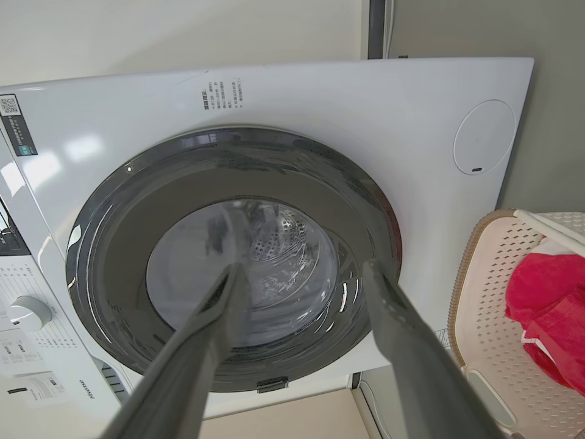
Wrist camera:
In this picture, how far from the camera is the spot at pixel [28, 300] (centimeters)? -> ~42 centimetres
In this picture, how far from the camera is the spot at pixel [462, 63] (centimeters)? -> ~35 centimetres
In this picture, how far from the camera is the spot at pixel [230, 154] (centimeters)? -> ~33 centimetres
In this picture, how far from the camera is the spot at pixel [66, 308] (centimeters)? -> ~44 centimetres
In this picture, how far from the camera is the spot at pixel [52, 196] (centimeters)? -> ~36 centimetres
